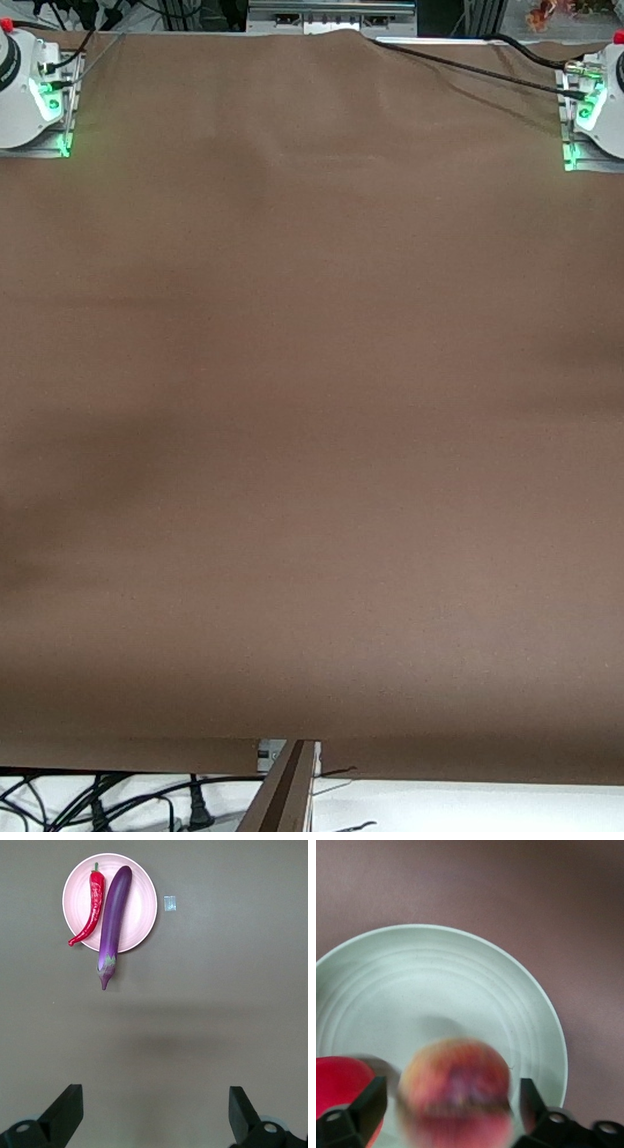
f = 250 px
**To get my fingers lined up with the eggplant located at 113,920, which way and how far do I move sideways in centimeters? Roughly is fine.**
left 11

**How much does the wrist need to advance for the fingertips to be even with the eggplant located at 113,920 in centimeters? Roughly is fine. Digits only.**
35

